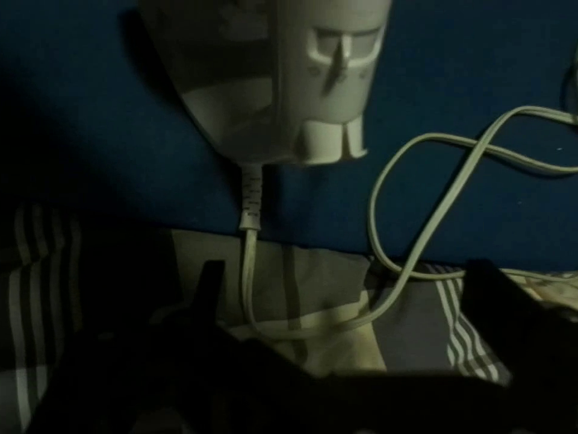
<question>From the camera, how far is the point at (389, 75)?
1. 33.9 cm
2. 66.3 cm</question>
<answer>1</answer>
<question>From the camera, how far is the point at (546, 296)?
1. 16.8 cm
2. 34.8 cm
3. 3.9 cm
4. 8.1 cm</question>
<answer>2</answer>
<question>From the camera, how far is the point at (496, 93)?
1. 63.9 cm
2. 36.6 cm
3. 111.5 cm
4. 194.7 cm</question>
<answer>2</answer>
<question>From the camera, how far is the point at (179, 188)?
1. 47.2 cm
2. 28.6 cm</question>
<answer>2</answer>
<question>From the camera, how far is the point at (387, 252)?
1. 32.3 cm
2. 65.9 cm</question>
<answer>1</answer>
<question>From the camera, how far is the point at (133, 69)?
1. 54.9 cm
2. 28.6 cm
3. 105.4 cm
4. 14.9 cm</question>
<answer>2</answer>
